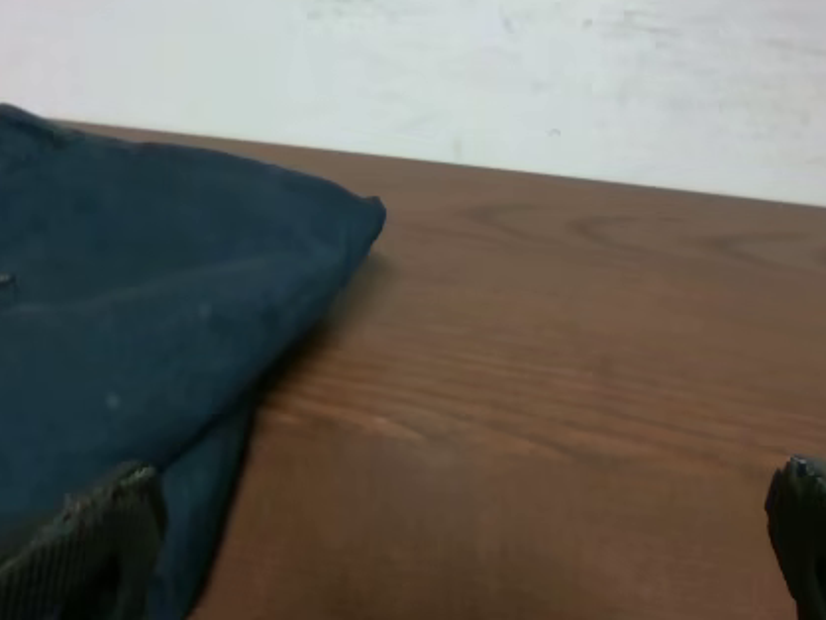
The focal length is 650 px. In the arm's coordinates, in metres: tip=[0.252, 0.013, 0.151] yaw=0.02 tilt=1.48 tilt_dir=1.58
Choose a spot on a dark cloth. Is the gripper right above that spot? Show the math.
Dark cloth: at (80, 282)
Going straight down, the gripper lands: below the picture
Error right in the picture ≈ -0.172 m
Error up in the picture ≈ 0.186 m
Picture right, in the arm's axes = (cos(yaw), sin(yaw)) = (cos(0.02), sin(0.02)) = (1.000, 0.020)
Picture up, in the arm's axes = (-sin(yaw), cos(yaw)) = (-0.020, 1.000)
Move = error right × picture right + error up × picture up = -0.172 × (1.000, 0.020) + 0.186 × (-0.020, 1.000) = (-0.176, 0.183) m
New position = tip + move = (0.252, 0.013) + (-0.176, 0.183) = (0.076, 0.196) m
Distance to move = √((-0.176)² + 0.183²) = 0.254 m
Lined up (within 0.02 m)? 0.254 ≥ 0.02, so no
